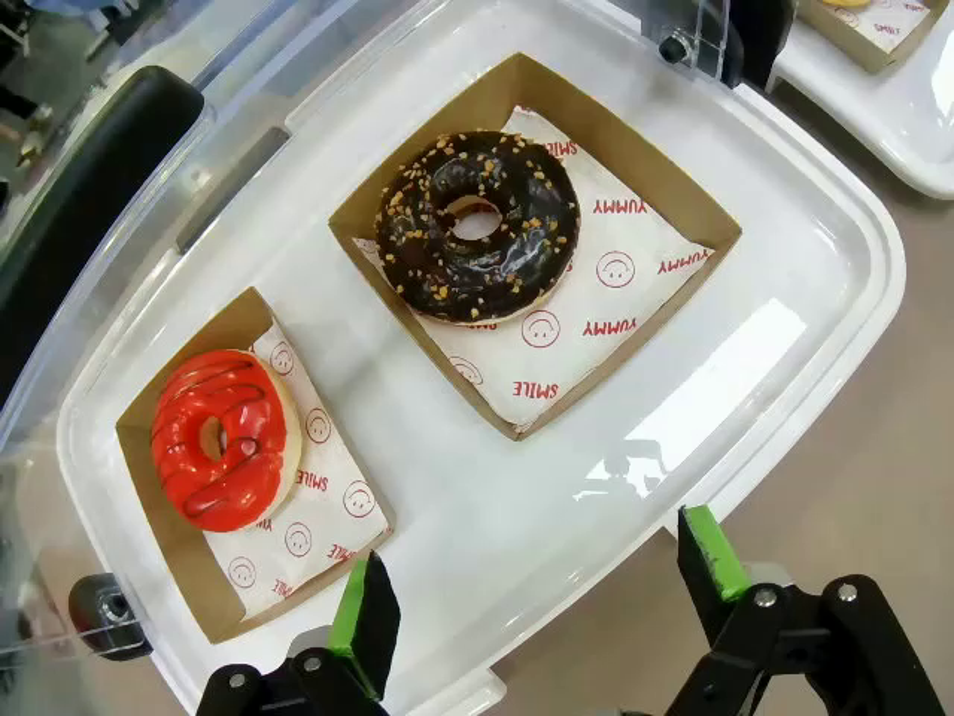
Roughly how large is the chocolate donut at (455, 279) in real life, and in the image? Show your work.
Actual size ≈ 9.1 cm
Opposite edges: (376, 227), (577, 227)
Size in pixels = 577 - 376 = 201 px
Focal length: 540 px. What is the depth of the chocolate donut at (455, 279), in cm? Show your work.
Depth = focal length · actual size / size in pixels = 540 · 9.1 / 201 = 24.4 cm
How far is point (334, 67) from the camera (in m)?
0.280
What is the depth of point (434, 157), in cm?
23.3
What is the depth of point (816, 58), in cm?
21.6
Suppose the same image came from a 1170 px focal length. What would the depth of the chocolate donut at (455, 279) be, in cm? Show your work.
Depth = focal length · actual size / size in pixels = 1170 · 9.1 / 201 = 53.0 cm
